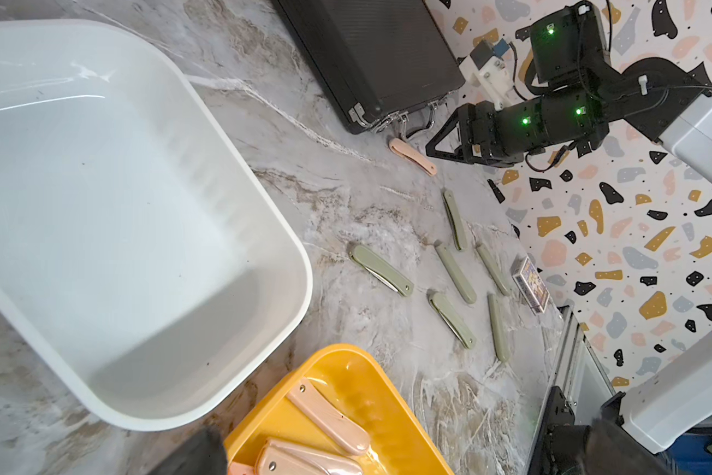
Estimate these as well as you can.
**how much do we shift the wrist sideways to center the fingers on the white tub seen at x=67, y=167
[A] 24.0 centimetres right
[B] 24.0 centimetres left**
[B] 24.0 centimetres left

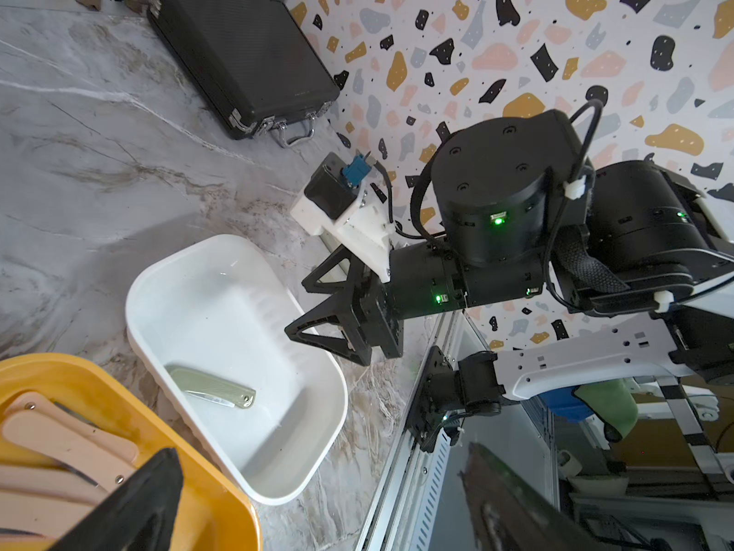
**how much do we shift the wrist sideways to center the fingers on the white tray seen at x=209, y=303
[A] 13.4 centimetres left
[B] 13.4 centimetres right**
[A] 13.4 centimetres left

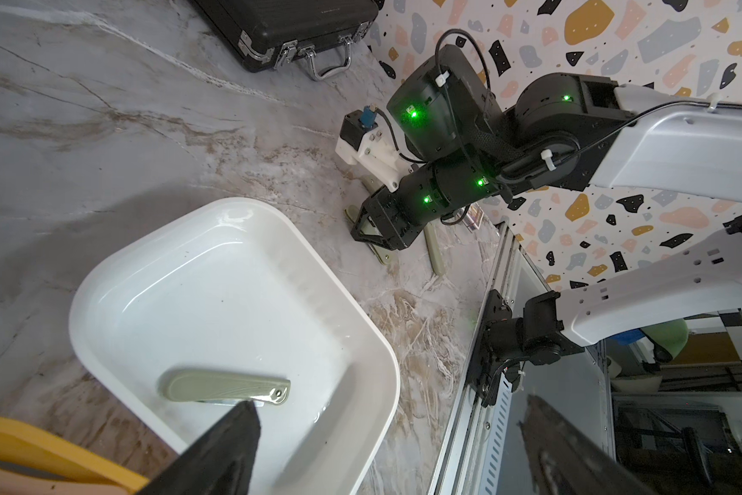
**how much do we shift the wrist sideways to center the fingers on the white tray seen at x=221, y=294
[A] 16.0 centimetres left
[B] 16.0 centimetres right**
[A] 16.0 centimetres left

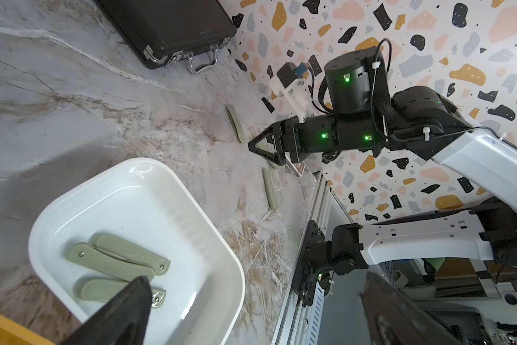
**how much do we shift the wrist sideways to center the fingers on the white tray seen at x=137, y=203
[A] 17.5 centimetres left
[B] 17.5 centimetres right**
[A] 17.5 centimetres left

